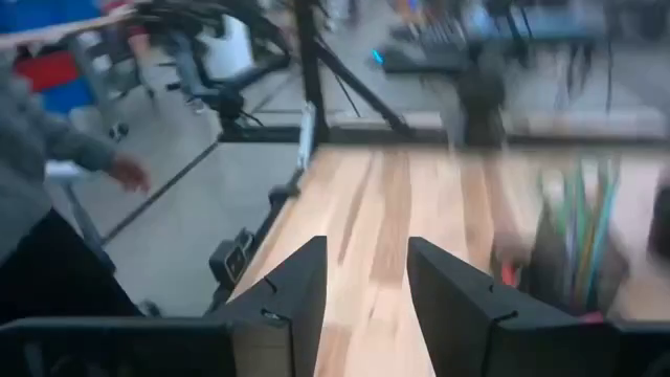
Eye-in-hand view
Q: How far must the jaws travel forward to reach the level of the organizer at (571,251)?
A: About 9.3 inches.
Q: The organizer at (571,251) — left of the gripper or not?
A: Nope.
